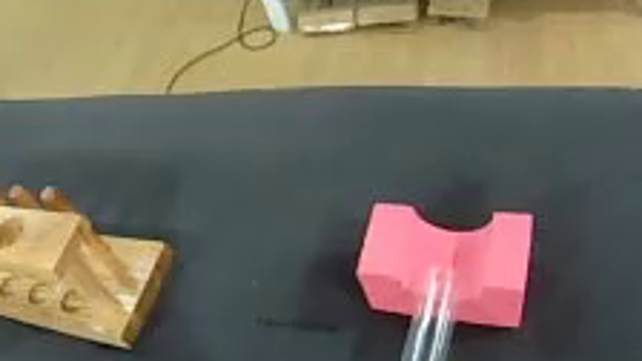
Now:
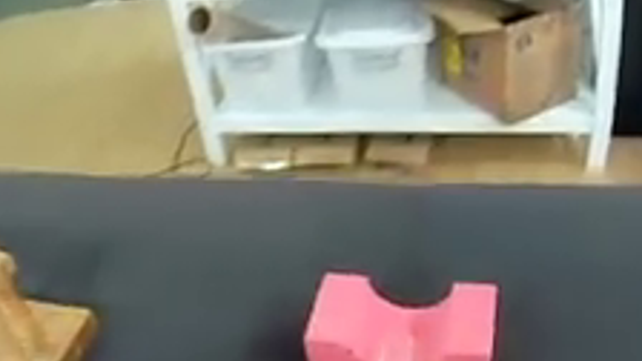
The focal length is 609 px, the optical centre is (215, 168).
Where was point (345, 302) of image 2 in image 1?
[393, 232]
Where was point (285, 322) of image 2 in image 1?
[344, 242]
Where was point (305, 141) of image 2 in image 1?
[366, 0]
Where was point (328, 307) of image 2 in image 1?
[377, 240]
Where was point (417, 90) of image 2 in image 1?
out of view
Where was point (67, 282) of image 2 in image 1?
[143, 212]
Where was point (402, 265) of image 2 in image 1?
[452, 177]
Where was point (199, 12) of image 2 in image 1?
out of view
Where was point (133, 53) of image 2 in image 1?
out of view
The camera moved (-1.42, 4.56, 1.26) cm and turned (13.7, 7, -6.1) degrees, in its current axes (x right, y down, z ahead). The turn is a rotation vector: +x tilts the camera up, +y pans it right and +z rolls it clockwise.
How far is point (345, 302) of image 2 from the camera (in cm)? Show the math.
Same point in image 1: (393, 232)
Lens distortion: too large to triangulate
Depth ≈ 26.1 cm
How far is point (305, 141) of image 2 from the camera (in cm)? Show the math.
Same point in image 1: (366, 0)
Lens distortion: too large to triangulate
Depth ≈ 182.0 cm
